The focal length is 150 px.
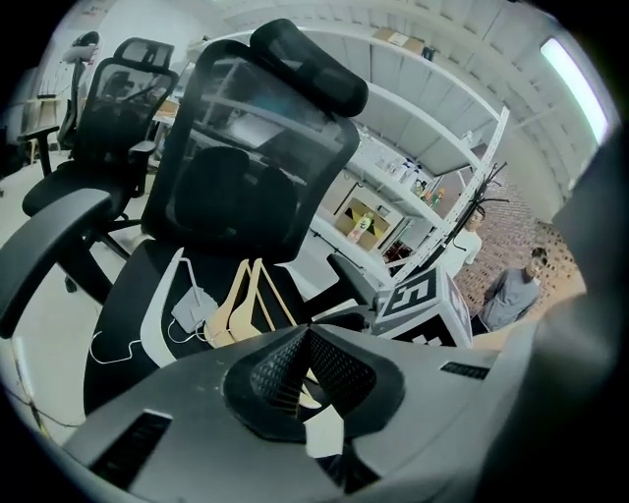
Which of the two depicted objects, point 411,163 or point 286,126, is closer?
point 286,126

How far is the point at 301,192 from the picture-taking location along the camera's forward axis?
1.389ft

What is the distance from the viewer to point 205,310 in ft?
0.86

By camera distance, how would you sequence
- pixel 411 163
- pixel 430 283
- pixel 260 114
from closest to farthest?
1. pixel 430 283
2. pixel 260 114
3. pixel 411 163

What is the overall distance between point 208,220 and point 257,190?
151 mm

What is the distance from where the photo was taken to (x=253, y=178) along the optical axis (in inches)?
13.54

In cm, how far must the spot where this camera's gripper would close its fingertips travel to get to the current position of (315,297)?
35.0

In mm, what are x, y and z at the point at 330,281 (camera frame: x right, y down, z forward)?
(158, 291, 1247)

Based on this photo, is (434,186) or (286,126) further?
(434,186)

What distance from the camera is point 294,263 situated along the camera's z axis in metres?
1.14

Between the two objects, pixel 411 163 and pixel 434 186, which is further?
pixel 434 186

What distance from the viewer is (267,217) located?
41.5 centimetres

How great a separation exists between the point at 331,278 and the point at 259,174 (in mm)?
1095

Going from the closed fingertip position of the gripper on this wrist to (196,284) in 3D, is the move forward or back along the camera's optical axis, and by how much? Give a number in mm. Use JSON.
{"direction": "forward", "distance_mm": 178}

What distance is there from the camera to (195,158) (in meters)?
0.25

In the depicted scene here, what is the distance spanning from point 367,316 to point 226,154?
429 mm

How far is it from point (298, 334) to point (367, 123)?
1.48m

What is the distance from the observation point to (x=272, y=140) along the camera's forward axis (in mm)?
322

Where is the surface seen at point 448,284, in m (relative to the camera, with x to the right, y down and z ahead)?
(0.114, 0.031, 0.096)

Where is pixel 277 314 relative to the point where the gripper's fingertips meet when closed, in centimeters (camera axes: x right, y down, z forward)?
(-10.0, 12.5, 25.7)

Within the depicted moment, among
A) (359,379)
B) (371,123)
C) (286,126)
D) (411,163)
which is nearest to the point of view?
(359,379)

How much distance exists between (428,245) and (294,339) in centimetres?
85.8

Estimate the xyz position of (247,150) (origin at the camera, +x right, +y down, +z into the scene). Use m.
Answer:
(-0.158, -0.236, 0.305)

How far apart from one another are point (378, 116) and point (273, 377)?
51.45 inches

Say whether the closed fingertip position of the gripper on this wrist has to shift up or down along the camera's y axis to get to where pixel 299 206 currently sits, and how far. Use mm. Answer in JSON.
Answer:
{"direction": "up", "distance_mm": 179}

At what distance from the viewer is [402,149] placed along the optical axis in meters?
1.01

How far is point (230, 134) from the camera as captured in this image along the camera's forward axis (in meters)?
0.27
